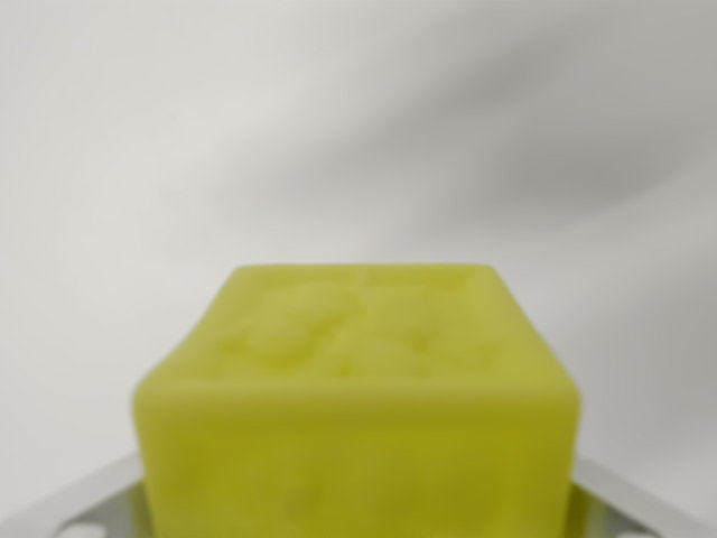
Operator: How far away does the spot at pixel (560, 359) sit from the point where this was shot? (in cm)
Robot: 28.6 centimeters.
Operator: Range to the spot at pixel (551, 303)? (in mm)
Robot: 278 millimeters.
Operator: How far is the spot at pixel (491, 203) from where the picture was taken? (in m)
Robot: 0.264 meters.
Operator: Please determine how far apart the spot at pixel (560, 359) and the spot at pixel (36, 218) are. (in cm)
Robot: 26.2 centimeters.
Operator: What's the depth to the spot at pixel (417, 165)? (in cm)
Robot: 25.9 centimeters.
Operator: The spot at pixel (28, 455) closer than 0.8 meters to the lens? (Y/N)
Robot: Y.
